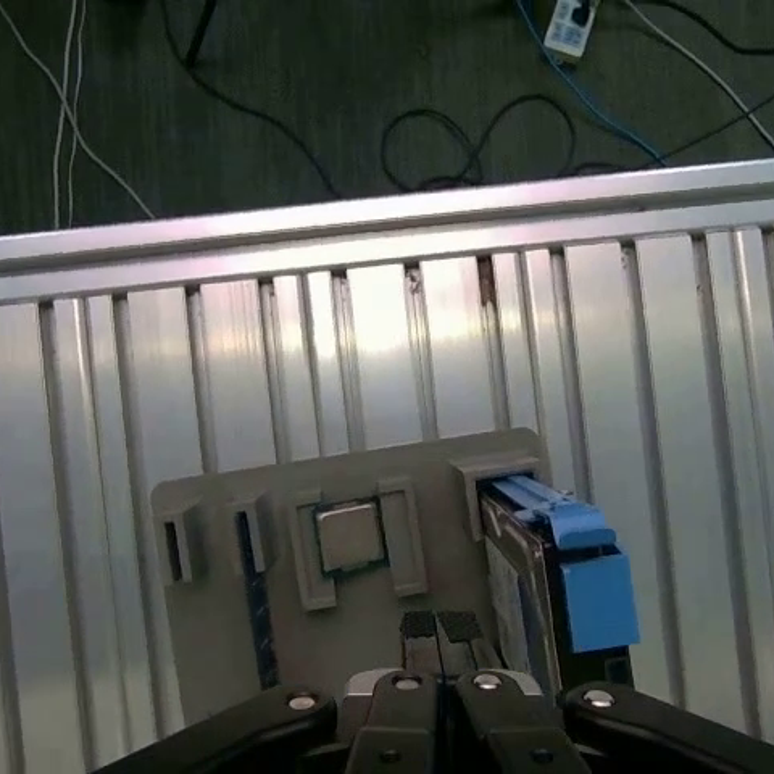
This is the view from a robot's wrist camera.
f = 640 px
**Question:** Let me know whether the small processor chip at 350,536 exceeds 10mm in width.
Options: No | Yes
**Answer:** Yes

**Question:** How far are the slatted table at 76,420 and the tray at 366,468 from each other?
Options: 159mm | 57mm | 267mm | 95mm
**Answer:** 159mm

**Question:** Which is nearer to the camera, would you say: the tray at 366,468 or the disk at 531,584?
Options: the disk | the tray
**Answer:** the disk

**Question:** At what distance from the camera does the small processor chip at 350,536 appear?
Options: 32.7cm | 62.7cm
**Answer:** 32.7cm

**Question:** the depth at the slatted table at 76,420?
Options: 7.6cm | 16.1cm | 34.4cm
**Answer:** 34.4cm

